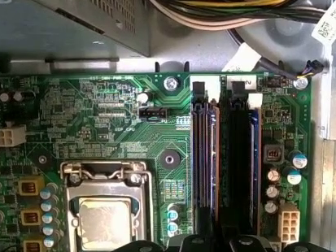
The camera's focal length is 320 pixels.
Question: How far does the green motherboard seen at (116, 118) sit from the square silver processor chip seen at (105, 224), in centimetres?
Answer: 6.2 centimetres

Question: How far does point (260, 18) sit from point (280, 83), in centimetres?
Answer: 3.8 centimetres

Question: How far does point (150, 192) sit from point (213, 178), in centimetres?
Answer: 4.8 centimetres

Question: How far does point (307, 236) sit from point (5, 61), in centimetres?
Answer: 20.9 centimetres

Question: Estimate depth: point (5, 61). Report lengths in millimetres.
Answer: 194 millimetres

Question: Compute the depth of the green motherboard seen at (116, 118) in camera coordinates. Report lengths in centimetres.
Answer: 18.6 centimetres

